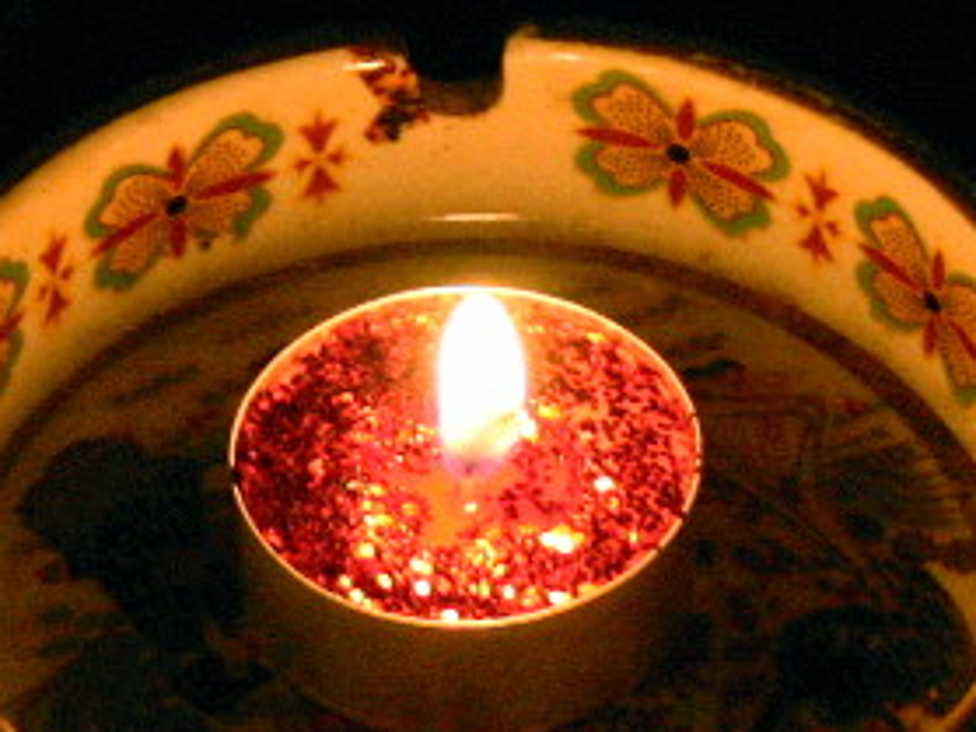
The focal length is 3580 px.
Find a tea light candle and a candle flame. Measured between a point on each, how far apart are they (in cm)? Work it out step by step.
Tea light candle: at (463, 509), depth ≈ 29.3 cm
Candle flame: at (481, 383), depth ≈ 28.8 cm
Difference across the image ≈ 1.0 cm
Depth difference = 29.3 - 28.8 = 0.5 cm
Total distance = √(difference across the image² + depth difference²) = √(1.0² + 0.5²) = 1.1 cm
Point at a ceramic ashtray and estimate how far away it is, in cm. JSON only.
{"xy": [467, 569], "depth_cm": 29.0}
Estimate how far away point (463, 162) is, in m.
0.318
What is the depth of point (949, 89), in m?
0.371
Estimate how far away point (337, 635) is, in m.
0.280
